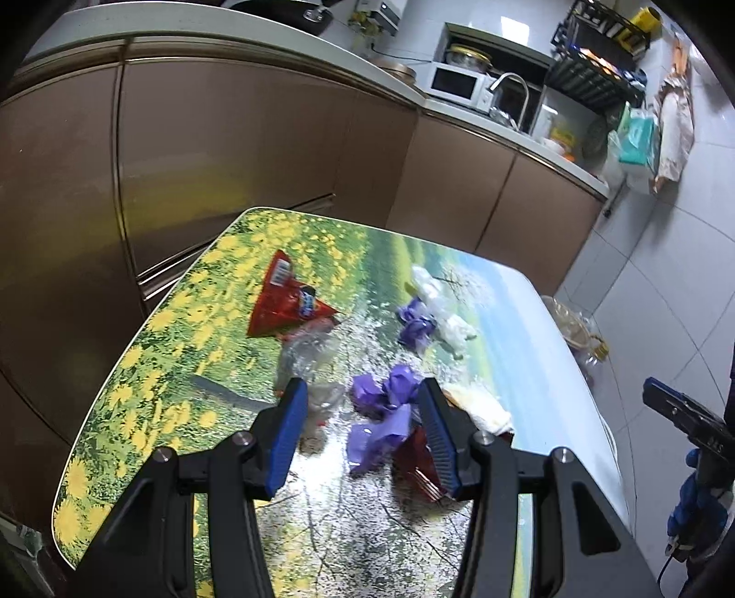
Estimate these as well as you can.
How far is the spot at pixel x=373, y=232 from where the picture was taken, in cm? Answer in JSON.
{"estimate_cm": 49.9}
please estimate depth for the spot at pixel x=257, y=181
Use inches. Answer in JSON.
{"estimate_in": 17.8}
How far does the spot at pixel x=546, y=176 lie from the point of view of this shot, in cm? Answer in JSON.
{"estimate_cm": 89.4}
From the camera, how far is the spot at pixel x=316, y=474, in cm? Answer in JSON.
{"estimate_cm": 17.8}
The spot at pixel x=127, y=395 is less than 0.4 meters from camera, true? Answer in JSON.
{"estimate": true}
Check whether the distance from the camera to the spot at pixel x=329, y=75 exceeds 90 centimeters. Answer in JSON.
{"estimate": false}
